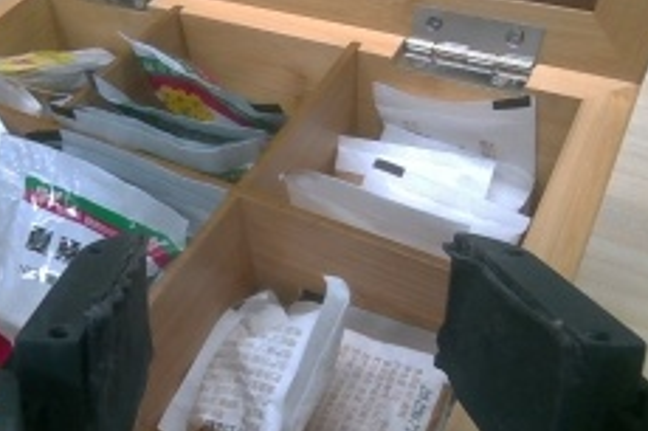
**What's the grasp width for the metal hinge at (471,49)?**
About 0.8 inches.

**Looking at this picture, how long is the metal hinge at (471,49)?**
About 1.5 inches.

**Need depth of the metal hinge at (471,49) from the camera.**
About 7.2 inches.

